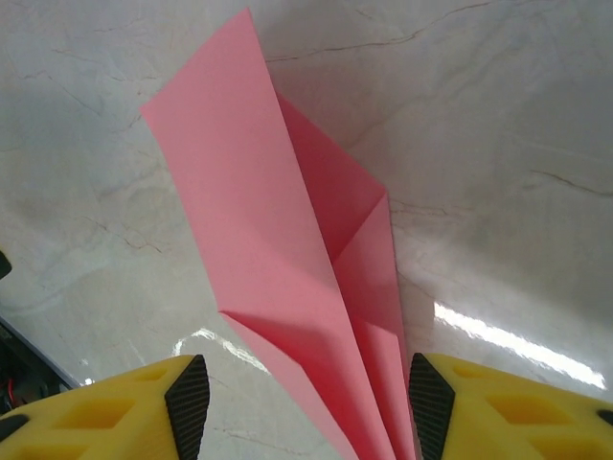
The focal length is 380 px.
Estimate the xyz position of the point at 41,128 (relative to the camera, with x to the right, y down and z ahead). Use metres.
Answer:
(-0.172, -0.068, 0.246)

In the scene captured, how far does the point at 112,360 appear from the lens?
26.5cm

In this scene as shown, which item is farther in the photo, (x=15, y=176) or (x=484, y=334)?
(x=15, y=176)

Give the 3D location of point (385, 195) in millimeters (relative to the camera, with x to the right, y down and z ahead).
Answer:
(29, -12, 129)

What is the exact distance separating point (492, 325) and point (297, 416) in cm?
10.3

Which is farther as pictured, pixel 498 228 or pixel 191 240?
pixel 191 240

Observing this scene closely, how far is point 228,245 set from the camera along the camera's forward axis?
0.160 metres

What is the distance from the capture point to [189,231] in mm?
189

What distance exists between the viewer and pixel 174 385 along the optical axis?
74 millimetres

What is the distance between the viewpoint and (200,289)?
0.195m

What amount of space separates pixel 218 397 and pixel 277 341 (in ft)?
0.247

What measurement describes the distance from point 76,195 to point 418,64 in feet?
0.733

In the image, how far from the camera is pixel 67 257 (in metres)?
0.267

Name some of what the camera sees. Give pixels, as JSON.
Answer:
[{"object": "folded paper", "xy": [288, 259]}]

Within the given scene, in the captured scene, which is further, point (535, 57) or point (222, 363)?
point (222, 363)

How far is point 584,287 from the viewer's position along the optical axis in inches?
4.12

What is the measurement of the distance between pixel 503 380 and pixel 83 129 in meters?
0.241

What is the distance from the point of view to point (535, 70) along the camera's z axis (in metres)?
0.100
